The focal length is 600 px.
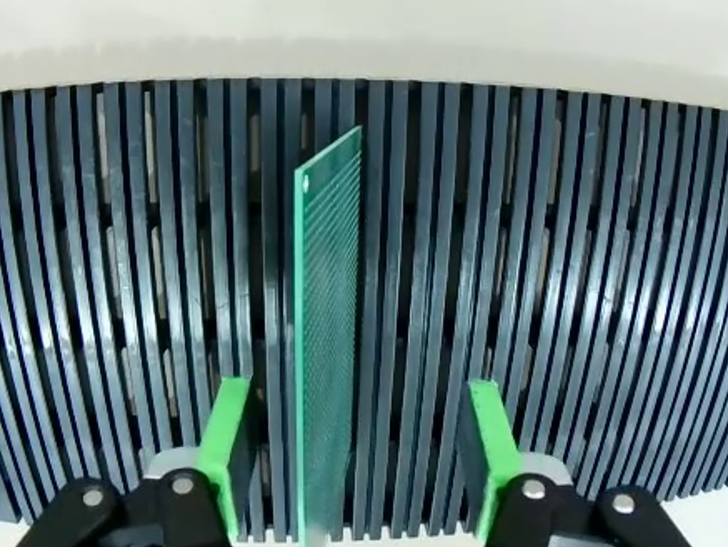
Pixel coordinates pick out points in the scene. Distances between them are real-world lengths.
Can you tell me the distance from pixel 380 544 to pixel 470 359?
4.42 inches

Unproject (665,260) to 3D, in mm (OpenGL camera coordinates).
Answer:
(111, 4, -200)

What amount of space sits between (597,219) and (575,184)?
15mm

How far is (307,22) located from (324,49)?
0.010 m

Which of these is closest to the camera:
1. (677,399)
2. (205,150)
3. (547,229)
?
(205,150)

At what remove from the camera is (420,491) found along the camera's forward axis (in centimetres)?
22.5

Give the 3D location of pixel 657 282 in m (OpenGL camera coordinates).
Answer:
(0.110, -0.004, -0.206)

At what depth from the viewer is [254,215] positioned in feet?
0.595

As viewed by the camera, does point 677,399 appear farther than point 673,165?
Yes

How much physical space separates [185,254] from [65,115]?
0.188 feet

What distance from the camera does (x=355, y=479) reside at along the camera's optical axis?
0.222 m

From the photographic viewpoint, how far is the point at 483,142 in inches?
6.99

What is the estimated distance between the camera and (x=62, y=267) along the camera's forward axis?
0.178 meters

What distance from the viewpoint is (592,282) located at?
20.0 cm

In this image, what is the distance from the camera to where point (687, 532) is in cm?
28.7

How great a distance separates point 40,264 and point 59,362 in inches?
1.47

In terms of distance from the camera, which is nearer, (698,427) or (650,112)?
(650,112)

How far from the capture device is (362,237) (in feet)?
0.610

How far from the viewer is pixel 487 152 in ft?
0.599

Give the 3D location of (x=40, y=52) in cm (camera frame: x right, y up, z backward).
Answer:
(-11.0, 7.5, -17.3)

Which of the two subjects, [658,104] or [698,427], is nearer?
[658,104]

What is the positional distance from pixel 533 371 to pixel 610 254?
0.050m

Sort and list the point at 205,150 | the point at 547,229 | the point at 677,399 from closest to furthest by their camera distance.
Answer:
the point at 205,150 < the point at 547,229 < the point at 677,399
